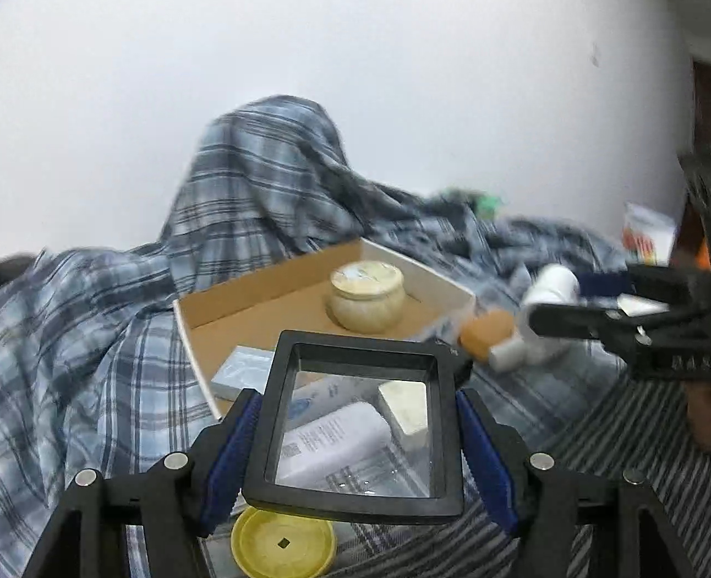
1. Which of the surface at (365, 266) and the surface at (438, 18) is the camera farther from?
surface at (438, 18)
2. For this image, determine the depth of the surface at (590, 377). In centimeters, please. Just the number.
23.3
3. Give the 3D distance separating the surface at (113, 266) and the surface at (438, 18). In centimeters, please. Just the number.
71.1
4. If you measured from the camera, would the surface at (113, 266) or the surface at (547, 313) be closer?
surface at (547, 313)
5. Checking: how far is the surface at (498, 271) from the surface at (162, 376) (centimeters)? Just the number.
40.2
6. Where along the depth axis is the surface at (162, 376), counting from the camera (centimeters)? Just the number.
26.0
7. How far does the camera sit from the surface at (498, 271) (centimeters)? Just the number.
41.2
